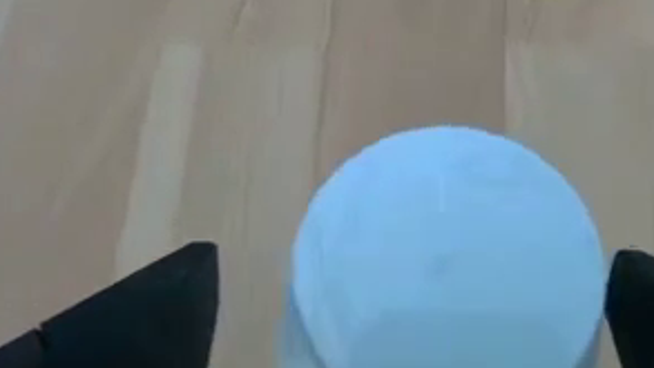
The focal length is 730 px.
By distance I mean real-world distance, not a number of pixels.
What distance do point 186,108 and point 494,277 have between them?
124 mm

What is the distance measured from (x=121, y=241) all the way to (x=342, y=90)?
0.225ft

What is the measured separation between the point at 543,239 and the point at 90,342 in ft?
0.179

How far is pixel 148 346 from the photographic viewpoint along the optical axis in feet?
0.268

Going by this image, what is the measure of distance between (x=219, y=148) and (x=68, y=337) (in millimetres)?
117

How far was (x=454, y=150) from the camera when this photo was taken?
9.8cm

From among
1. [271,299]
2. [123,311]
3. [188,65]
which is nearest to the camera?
[123,311]

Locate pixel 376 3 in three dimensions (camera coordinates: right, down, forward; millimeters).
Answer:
(14, -50, 198)

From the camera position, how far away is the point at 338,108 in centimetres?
19.0

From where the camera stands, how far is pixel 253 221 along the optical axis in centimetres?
18.2

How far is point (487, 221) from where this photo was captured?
0.092 m

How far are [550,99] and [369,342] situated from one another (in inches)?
4.53

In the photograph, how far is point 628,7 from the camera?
190 mm

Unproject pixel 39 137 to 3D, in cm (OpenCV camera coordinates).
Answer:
(-7.7, -1.3, 19.6)

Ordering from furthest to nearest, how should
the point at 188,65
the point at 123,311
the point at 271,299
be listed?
the point at 188,65
the point at 271,299
the point at 123,311

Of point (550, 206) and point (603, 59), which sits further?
point (603, 59)

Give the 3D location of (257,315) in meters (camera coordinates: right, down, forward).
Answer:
(-0.016, 0.031, 0.175)

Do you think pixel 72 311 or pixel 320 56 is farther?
pixel 320 56

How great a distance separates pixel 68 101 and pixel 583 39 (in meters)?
0.140

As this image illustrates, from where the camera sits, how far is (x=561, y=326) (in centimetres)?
8.7

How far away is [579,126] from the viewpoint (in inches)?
7.12

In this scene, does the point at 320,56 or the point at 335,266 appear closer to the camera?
the point at 335,266

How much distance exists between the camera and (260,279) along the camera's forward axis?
177 mm
